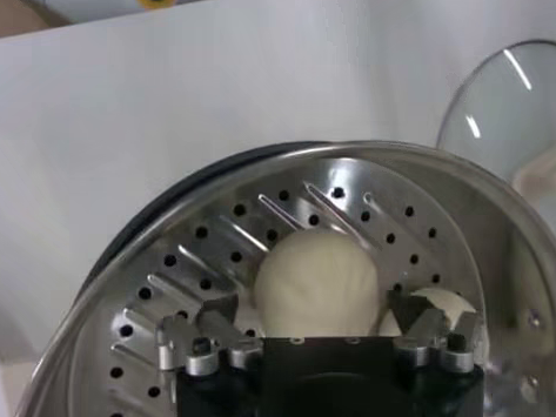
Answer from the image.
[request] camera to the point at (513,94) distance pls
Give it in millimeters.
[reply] 446 millimeters.
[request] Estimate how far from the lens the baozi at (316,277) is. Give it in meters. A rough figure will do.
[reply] The camera is 0.24 meters from the baozi at (316,277).
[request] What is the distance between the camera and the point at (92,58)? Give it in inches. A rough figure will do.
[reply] It's roughly 13 inches from the lens.
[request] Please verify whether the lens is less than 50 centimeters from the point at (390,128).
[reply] yes
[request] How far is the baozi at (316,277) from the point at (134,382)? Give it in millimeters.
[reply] Just about 121 millimeters.
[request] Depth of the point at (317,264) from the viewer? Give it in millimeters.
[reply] 237 millimeters, roughly.
